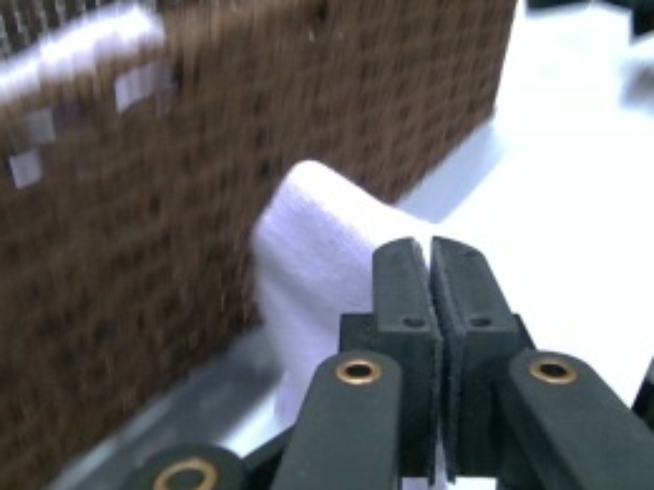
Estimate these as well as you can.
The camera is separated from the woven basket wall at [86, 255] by 14.0 cm.
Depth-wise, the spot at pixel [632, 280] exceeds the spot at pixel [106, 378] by 7.0 cm.
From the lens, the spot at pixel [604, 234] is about 25.8 cm away.
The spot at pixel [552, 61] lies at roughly 38.4 cm from the camera.
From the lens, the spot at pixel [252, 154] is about 16.9 cm away.
